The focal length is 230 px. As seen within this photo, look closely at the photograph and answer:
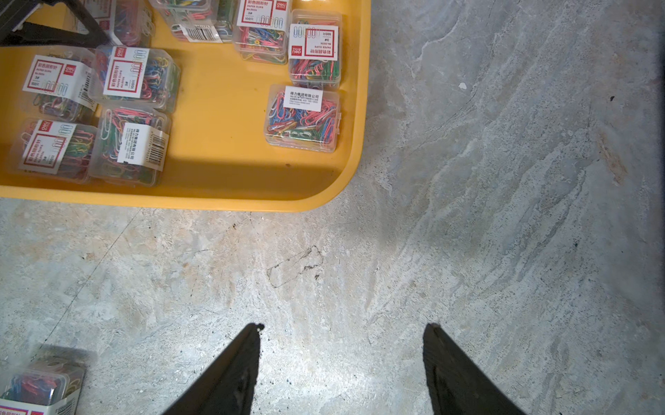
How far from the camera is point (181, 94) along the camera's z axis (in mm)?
253

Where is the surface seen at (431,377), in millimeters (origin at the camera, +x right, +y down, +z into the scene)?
(39, 62, 91)

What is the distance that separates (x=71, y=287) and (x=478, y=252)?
399 millimetres

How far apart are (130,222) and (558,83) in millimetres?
477

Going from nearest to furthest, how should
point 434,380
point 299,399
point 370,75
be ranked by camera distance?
1. point 434,380
2. point 299,399
3. point 370,75

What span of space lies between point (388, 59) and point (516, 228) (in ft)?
0.71

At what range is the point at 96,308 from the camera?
0.23 m

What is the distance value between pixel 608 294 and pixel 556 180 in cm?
11.6

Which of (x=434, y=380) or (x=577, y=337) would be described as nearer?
(x=434, y=380)

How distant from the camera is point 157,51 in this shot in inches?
9.30

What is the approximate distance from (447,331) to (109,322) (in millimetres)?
324

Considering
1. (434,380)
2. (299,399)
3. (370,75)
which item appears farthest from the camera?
(370,75)

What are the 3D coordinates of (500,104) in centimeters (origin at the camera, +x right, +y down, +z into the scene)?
(18.5, -10.5, 25.2)

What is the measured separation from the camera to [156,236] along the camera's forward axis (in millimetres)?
238

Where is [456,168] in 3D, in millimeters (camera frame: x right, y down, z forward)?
(131, -39, 244)

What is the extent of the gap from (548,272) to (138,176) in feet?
1.34

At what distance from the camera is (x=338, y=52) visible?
0.23 meters

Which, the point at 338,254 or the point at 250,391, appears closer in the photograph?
the point at 250,391

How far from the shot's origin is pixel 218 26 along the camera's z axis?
0.24 meters

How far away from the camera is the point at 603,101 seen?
25.2 centimetres

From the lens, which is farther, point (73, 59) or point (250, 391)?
point (73, 59)

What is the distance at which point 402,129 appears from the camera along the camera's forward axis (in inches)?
9.83

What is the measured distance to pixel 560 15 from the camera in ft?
0.87
